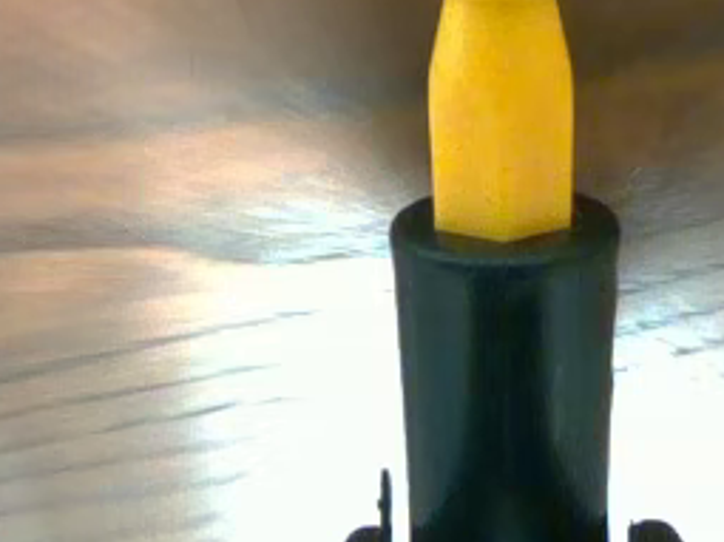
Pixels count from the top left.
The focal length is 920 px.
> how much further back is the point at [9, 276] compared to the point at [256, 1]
22 millimeters
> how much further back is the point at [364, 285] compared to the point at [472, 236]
52 millimeters
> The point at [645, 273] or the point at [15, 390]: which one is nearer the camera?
the point at [645, 273]
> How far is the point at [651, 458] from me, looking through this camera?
130 millimeters
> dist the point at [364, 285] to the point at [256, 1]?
40 millimeters
